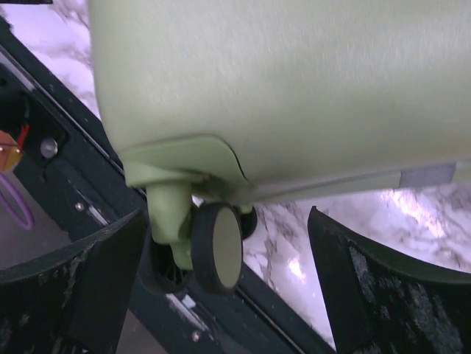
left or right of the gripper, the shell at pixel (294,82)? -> right
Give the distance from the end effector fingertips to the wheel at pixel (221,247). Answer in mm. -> 22 mm
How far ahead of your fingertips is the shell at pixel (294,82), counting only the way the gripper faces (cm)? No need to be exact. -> 2 cm
